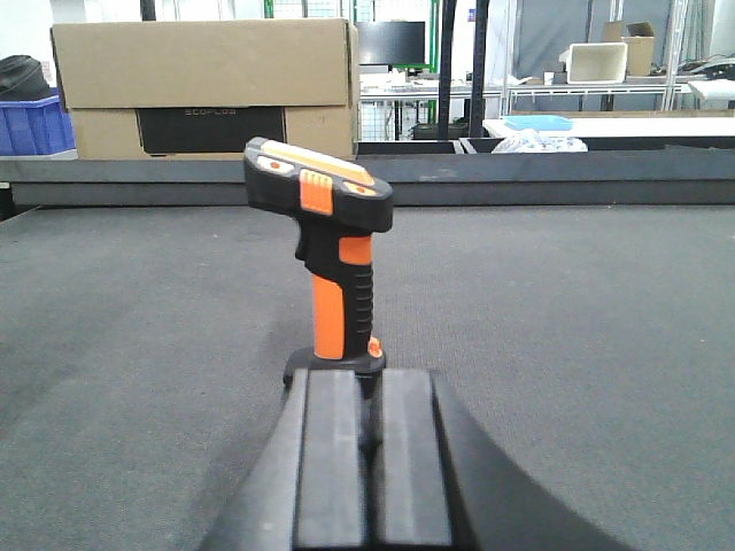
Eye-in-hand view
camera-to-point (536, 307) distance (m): 0.57
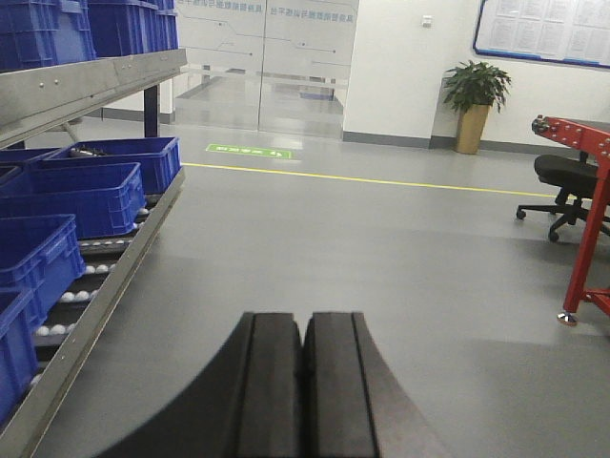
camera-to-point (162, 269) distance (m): 2.02
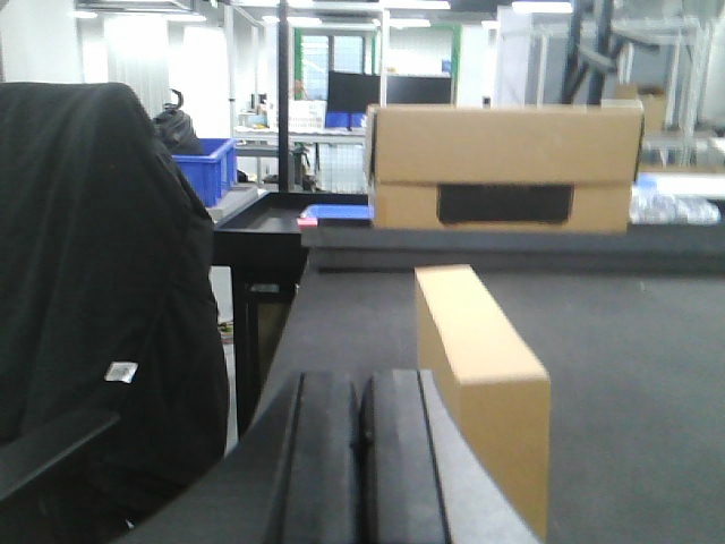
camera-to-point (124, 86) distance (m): 0.92
